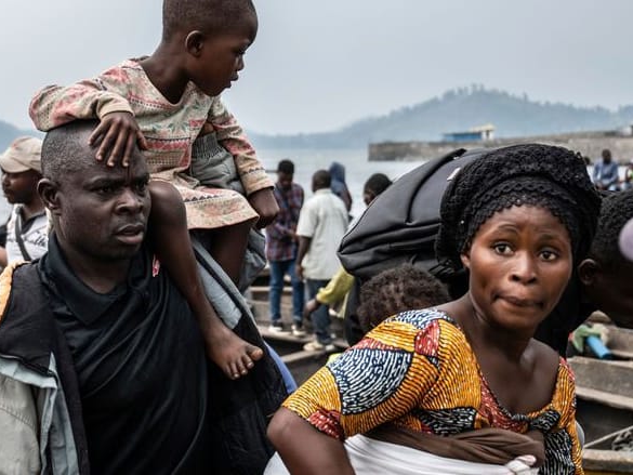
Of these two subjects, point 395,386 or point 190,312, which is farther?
point 190,312

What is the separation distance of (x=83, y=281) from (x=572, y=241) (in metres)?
1.12

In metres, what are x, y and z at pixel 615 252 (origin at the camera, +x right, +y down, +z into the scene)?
(0.86, 0.04, 2.22)

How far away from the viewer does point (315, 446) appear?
1453 mm

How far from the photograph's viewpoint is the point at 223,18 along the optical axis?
2.07m

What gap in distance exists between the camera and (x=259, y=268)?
2.42m

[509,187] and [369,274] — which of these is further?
[369,274]

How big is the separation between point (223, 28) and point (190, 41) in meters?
0.10

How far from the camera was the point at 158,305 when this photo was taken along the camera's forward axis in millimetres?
1932

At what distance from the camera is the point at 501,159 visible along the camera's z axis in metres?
1.60

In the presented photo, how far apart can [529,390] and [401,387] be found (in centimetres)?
36

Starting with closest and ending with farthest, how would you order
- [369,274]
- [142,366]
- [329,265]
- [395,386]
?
1. [395,386]
2. [142,366]
3. [369,274]
4. [329,265]

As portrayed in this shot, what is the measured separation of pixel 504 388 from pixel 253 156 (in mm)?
1179

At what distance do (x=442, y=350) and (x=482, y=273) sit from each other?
0.62ft

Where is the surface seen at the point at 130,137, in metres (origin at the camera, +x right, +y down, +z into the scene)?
(-0.43, -0.23, 1.80)

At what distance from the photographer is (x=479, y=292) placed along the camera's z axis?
5.18 feet

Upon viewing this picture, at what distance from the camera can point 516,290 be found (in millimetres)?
1500

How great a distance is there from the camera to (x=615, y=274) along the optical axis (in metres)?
2.26

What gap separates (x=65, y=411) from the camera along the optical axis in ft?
5.53

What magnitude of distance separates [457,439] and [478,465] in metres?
0.07

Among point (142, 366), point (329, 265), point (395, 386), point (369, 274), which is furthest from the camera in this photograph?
point (329, 265)

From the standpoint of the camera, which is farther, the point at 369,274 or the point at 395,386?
the point at 369,274

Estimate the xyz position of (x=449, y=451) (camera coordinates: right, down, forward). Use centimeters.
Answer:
(26, 42, 151)
